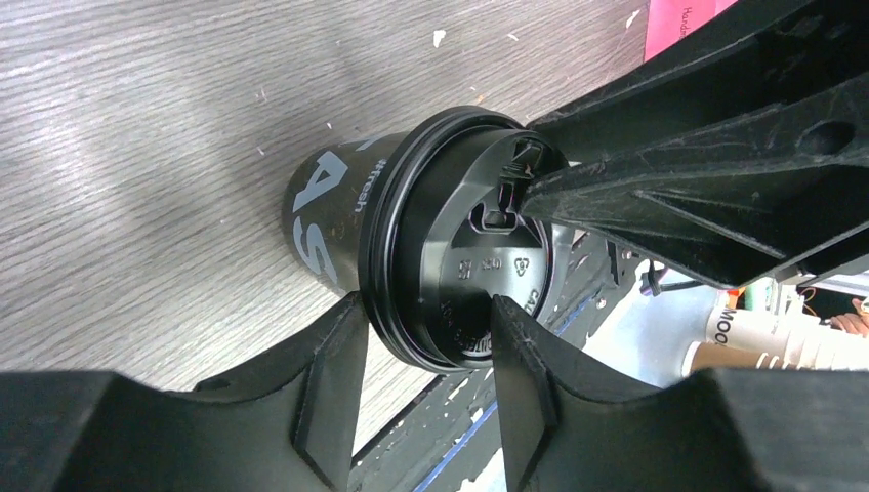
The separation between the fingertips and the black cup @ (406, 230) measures 3.2 cm.
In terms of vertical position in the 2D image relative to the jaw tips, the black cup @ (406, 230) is further up.
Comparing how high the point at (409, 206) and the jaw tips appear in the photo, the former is higher.
